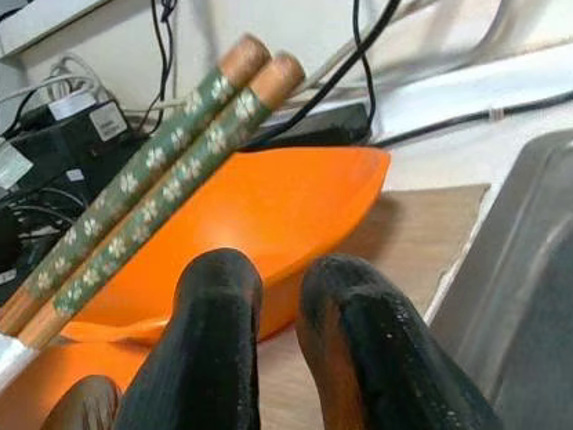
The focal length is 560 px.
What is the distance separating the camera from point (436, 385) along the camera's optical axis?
0.065 meters

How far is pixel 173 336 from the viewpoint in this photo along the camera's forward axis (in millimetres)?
73

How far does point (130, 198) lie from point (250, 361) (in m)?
0.056

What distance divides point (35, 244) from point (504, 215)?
1.272 feet

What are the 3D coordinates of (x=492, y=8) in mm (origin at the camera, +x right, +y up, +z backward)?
(143, 144, -408)

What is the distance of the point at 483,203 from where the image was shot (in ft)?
1.055

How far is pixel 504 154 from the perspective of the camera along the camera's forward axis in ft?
1.198

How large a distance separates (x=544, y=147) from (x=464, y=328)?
16.6 centimetres

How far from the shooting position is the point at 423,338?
7.2 centimetres

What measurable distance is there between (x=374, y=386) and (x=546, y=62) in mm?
397

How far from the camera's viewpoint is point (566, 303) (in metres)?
0.262

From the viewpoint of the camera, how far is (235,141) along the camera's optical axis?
0.107m

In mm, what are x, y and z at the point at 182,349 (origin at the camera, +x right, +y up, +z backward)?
(-13, -17, -68)

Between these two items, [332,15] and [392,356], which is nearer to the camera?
[392,356]

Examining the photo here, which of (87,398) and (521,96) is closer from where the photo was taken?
(87,398)

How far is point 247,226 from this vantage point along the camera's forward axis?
0.352m

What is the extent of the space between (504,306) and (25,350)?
18.7cm

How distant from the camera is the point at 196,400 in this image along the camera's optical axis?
60 millimetres

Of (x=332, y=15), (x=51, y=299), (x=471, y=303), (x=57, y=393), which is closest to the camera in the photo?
(x=51, y=299)

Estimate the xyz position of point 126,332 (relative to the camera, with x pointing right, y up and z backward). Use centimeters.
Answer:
(-6.3, -4.6, -21.1)

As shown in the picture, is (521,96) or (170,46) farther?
(170,46)

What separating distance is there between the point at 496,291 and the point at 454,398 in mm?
196

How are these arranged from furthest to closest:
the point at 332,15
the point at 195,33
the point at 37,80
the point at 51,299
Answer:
the point at 37,80 → the point at 195,33 → the point at 332,15 → the point at 51,299
